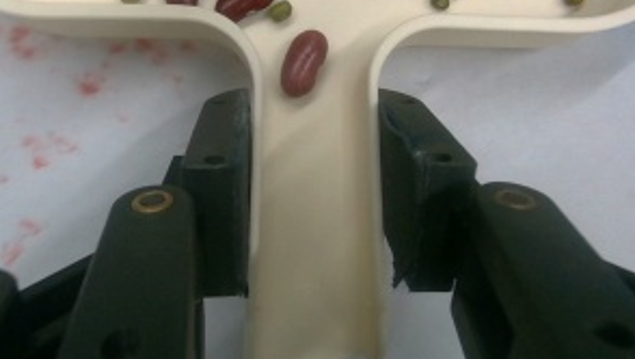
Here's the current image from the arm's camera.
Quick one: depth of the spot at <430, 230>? 7.5 centimetres
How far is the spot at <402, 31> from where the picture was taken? 9.5 centimetres
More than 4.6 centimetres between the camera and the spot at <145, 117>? Yep
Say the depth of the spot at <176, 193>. 6.7 centimetres
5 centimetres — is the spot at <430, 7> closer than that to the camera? Nope
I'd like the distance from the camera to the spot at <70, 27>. 9.1 centimetres
